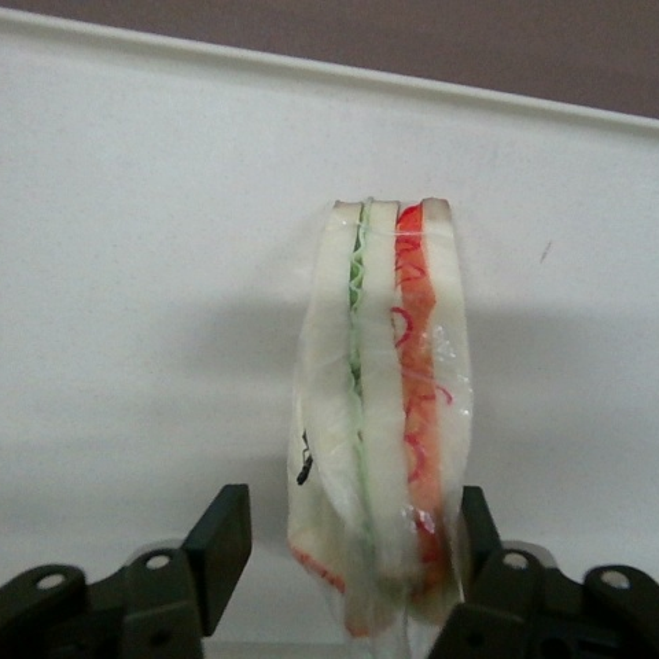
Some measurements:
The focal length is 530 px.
**Measure how far the sandwich at [385, 412] is from the gripper's fingertips. Give it in inches. Just the number.**
1.4

